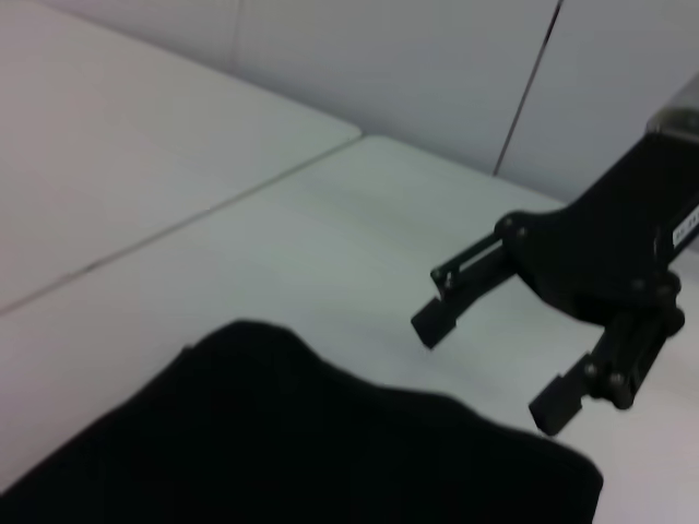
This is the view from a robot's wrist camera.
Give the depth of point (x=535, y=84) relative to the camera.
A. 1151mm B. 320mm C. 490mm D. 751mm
D
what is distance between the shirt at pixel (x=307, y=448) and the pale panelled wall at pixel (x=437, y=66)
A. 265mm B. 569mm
B
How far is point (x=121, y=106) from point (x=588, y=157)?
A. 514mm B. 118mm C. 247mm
A
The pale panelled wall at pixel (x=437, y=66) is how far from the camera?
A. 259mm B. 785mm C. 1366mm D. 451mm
B
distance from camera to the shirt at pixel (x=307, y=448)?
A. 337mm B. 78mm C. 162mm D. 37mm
A
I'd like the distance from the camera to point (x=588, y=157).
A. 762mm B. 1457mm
A
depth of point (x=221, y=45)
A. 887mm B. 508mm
A
